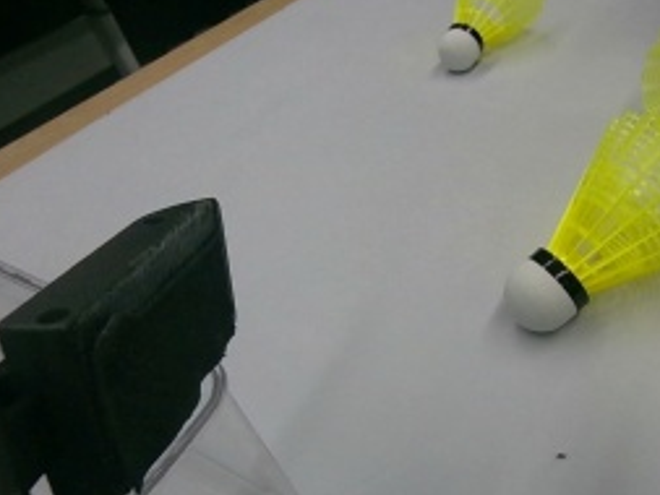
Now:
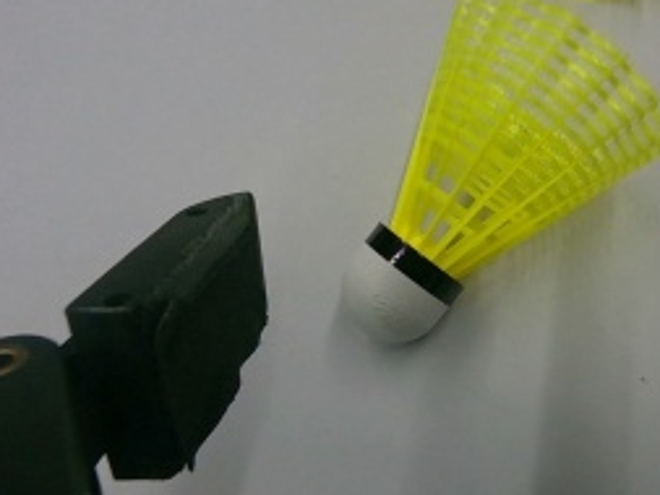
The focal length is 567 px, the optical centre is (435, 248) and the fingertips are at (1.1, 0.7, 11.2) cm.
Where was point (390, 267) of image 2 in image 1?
[543, 270]
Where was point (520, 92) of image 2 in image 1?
[644, 171]
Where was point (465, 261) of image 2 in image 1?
[595, 277]
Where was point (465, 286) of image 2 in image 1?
[590, 300]
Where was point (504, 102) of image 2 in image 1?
[632, 176]
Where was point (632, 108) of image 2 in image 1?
out of view
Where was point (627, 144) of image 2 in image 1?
out of view
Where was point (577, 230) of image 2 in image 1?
out of view
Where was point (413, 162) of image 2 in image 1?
[568, 210]
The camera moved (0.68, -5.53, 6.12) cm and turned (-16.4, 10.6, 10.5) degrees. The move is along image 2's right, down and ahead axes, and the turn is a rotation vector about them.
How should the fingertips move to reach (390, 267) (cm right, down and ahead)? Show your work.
In image 1: (543, 270)
Lens distortion: small
Corrected for the turn = (543, 270) rotated by (16.4, -10.6, -10.5) degrees = (426, 95)
Parallax in y = 95 − 267 = -172 px
Pixels from centre = 95 − 248 = -153 px
Depth = (focal length × move down − pixels from centre × move ahead) ÷ parallax = (567 × (-5.53) − (-153) × 6.12) ÷ (-172) = (-3135.51 − (-936.36)) ÷ (-172) = -2199.15 ÷ (-172) = 12.8 cm
Right of the camera = (x − centre x) × depth ÷ focal length = (390 − 435) × 12.8 ÷ 567 = -1.0 cm
Down from the camera = (y − centre y) × depth ÷ focal length = (267 − 248) × 12.8 ÷ 567 = 0.4 cm
From the fingertips = (right, down, depth) − fingertips = (-1.0, 0.4, 12.8) − (1.1, 0.7, 11.2) = (-2.1, -0.3, 1.6) cm
Between the fingers? no
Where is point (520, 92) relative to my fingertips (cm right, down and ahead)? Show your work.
In image 1: (644, 171)
Lens distortion: small
Corrected for the turn = (644, 171) rotated by (16.4, -10.6, -10.5) degrees = (511, -27)
Parallax in y = -27 − 92 = -119 px
Pixels from centre = -27 − 248 = -275 px
Depth = (focal length × move down − pixels from centre × move ahead) ÷ parallax = (567 × (-5.53) − (-275) × 6.12) ÷ (-119) = (-3135.51 − (-1683)) ÷ (-119) = -1452.51 ÷ (-119) = 12.2 cm
Right of the camera = (x − centre x) × depth ÷ focal length = (520 − 435) × 12.2 ÷ 567 = 1.8 cm
Down from the camera = (y − centre y) × depth ÷ focal length = (92 − 248) × 12.2 ÷ 567 = -3.4 cm
From the fingertips = (right, down, depth) − fingertips = (1.8, -3.4, 12.2) − (1.1, 0.7, 11.2) = (0.7, -4.1, 1.0) cm
Between the fingers? no
